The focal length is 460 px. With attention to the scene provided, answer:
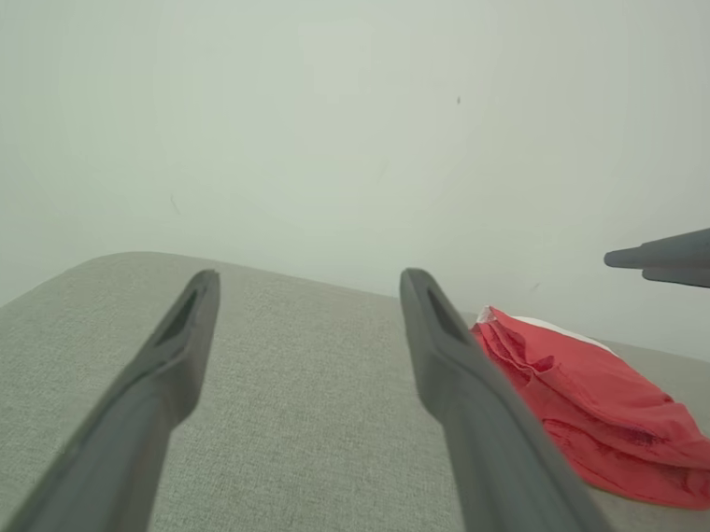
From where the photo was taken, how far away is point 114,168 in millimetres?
704

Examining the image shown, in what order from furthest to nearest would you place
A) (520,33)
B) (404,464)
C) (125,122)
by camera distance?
1. (125,122)
2. (520,33)
3. (404,464)

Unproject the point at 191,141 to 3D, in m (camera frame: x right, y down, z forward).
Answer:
(-0.255, -0.196, 0.684)

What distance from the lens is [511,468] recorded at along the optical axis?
2.59 inches

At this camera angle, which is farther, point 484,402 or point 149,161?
point 149,161

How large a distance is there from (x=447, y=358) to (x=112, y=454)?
56 millimetres

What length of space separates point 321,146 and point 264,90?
116 mm

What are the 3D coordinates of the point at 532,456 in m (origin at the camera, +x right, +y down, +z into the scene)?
(0.025, 0.027, 0.066)

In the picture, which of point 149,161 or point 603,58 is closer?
point 603,58

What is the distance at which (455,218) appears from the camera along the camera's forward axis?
70.1cm

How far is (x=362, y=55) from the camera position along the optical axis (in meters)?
0.636

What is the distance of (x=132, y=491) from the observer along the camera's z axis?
0.059m

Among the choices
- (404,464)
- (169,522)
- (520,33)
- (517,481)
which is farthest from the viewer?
(520,33)

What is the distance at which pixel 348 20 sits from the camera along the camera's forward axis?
622mm

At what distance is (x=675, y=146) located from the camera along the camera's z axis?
65.3cm

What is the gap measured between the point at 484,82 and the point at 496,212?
18.3 centimetres

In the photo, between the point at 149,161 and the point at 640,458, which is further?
the point at 149,161

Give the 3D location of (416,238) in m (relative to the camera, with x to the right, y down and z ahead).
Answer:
(0.093, -0.043, 0.714)

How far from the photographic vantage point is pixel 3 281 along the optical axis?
784 millimetres

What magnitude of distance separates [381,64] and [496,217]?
10.91 inches

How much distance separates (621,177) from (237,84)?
564 millimetres

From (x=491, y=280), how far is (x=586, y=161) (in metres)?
0.212

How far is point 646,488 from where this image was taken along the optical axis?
1.028 feet
